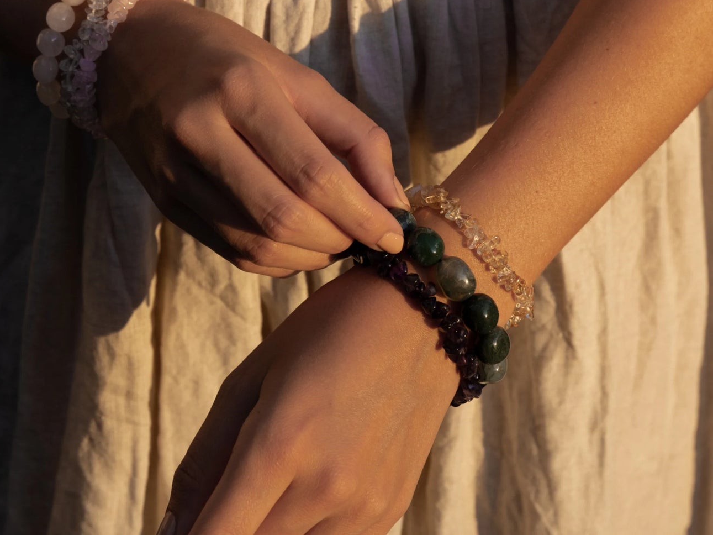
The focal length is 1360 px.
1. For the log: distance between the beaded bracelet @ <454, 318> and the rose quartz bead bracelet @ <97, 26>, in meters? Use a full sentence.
The 3D distance between the beaded bracelet @ <454, 318> and the rose quartz bead bracelet @ <97, 26> comes to 0.156m.
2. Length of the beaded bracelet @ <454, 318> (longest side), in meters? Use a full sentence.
At full length, the beaded bracelet @ <454, 318> measures close to 0.064m.
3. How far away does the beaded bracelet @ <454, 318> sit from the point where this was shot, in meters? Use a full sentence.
The range from the camera to the beaded bracelet @ <454, 318> is 0.428m.
